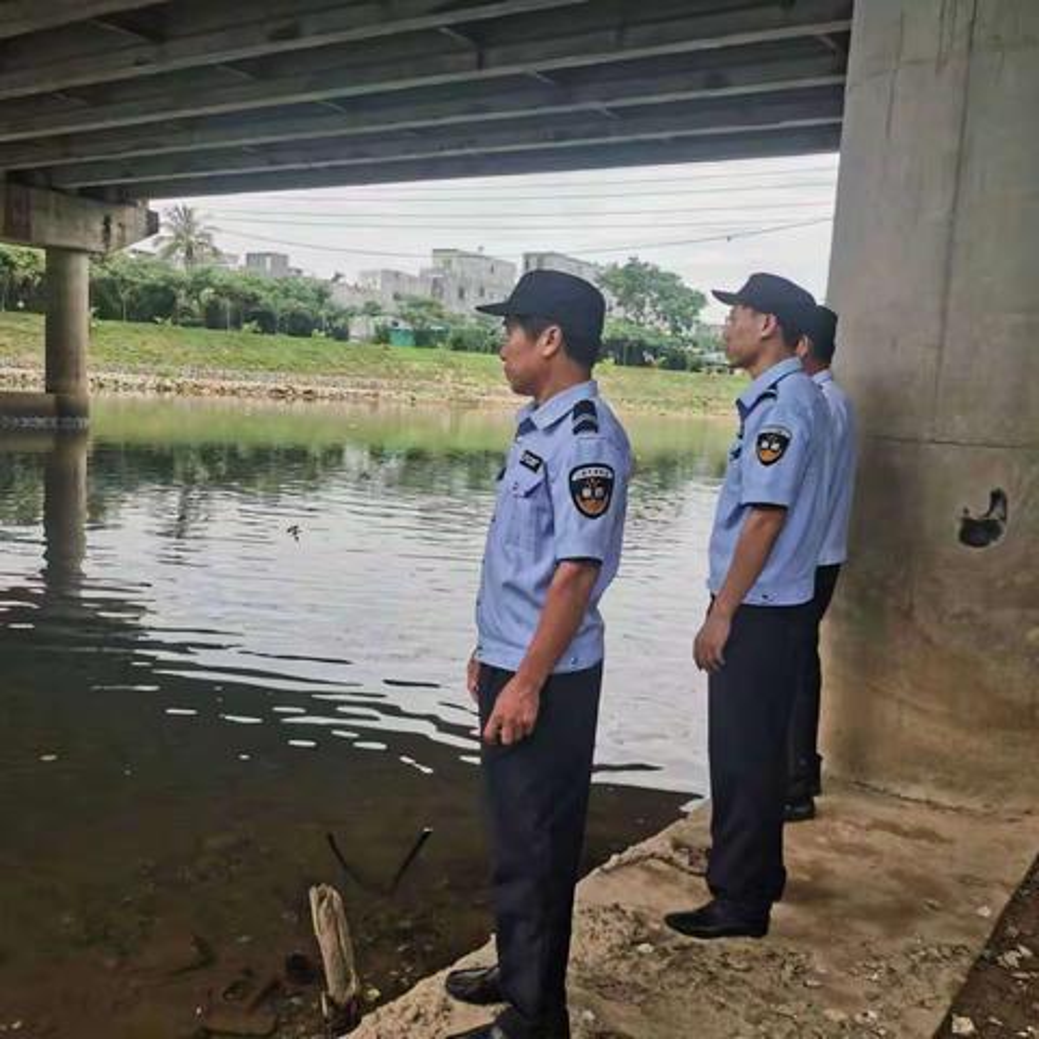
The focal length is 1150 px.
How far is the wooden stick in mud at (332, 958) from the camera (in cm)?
303.9
